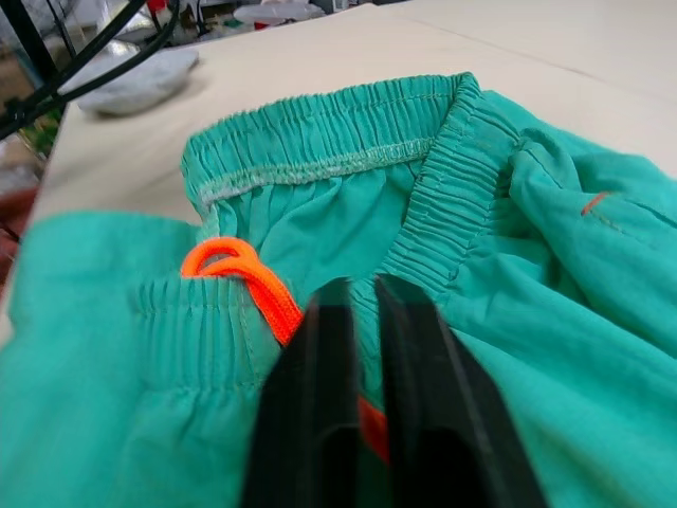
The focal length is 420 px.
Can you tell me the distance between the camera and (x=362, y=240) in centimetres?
14.2

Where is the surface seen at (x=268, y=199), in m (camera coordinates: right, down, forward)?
(-0.024, -0.018, 0.142)

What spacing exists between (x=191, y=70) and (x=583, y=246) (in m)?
0.426

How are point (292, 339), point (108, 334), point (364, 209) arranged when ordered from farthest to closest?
point (364, 209) → point (108, 334) → point (292, 339)

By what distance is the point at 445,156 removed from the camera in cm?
13.5

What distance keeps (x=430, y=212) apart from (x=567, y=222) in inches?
1.54

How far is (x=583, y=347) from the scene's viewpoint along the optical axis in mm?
95

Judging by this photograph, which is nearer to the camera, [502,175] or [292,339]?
[292,339]

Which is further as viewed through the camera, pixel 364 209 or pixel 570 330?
pixel 364 209

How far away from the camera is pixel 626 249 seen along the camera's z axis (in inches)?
4.08

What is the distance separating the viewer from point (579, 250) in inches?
4.30

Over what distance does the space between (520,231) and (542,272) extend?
16 mm

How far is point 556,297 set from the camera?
0.102 metres

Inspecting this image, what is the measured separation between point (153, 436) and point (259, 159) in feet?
0.297

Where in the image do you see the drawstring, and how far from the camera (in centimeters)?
(227,260), 11.4 centimeters

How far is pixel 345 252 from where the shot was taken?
141 mm

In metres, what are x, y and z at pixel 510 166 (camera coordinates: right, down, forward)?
(0.056, -0.028, 0.134)

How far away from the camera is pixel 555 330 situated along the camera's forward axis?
0.098 m
